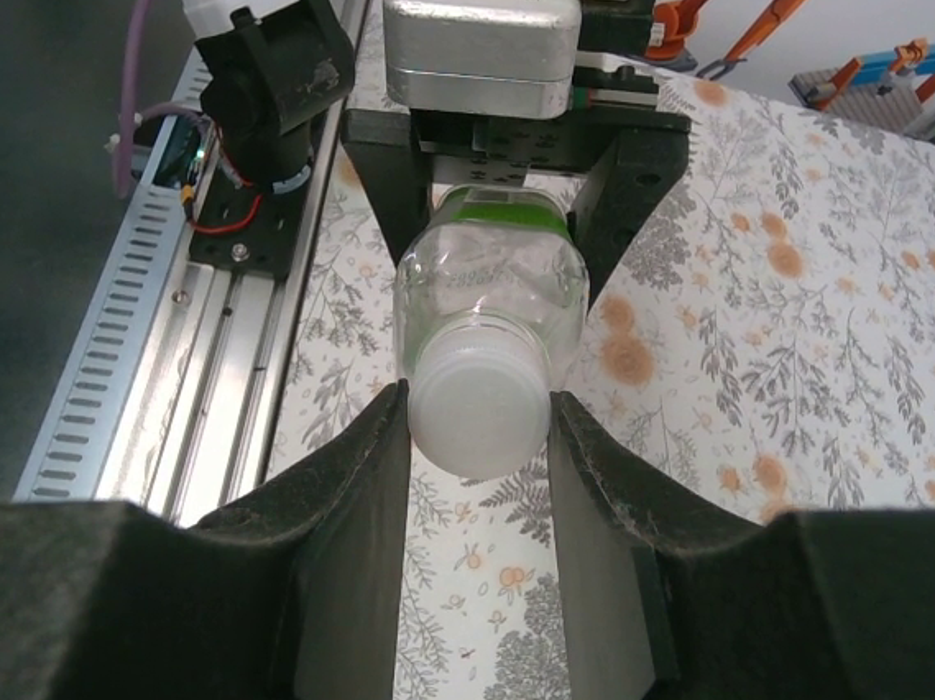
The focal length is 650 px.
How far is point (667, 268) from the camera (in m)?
0.576
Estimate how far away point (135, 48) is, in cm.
36.2
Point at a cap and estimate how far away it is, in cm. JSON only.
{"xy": [480, 406], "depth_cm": 14.4}
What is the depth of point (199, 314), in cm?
44.3
